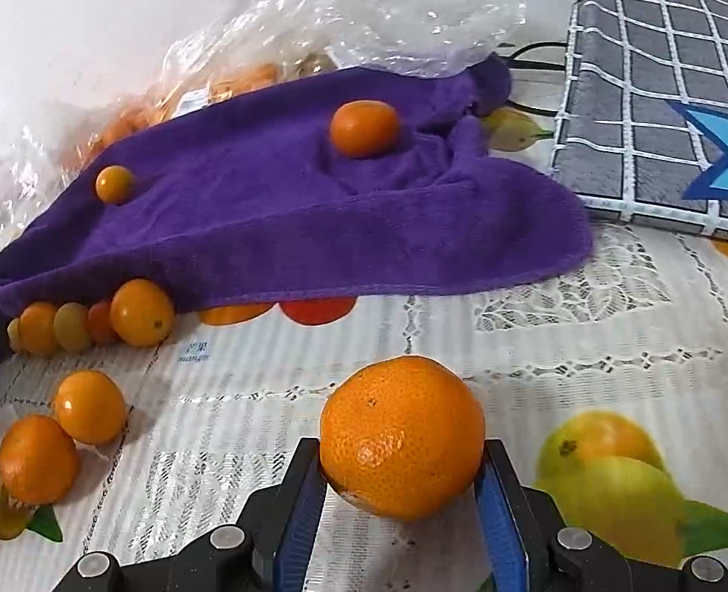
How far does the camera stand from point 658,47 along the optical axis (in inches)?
9.43

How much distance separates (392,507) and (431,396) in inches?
1.06

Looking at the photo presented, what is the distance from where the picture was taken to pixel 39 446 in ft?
0.471

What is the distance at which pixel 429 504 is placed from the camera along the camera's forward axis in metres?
0.093

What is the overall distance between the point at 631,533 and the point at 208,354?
174mm

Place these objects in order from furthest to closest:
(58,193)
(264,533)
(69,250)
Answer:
(58,193) → (69,250) → (264,533)

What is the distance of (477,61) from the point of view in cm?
26.6

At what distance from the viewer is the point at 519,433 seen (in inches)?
5.10

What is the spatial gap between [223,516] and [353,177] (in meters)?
0.189

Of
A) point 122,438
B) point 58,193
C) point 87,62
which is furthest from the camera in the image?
point 87,62

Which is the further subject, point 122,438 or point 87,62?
point 87,62

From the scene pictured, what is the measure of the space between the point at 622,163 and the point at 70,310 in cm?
28.5

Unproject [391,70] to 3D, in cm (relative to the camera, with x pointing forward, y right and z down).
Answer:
(29.7, 1.7, -16.2)

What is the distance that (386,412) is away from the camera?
0.321ft

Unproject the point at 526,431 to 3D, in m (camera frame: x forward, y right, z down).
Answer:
(0.129, 0.050, 0.041)

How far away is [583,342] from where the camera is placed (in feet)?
0.473

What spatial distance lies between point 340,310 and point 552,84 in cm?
25.8

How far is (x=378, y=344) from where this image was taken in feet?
0.558

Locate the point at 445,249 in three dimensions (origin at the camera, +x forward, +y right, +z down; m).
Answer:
(0.168, 0.030, -0.018)

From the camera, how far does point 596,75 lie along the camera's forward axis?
230 mm

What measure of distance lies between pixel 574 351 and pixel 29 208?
0.532 meters

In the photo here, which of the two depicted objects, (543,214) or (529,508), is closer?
(529,508)

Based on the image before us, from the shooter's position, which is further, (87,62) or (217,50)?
(87,62)
